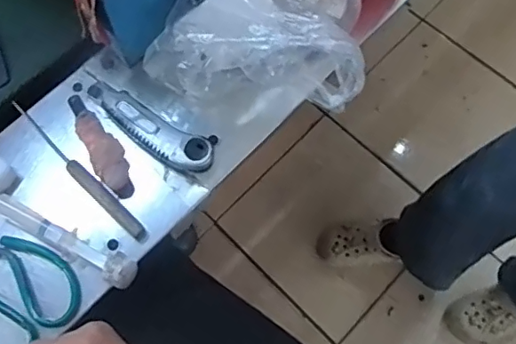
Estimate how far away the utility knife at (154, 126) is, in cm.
55.8
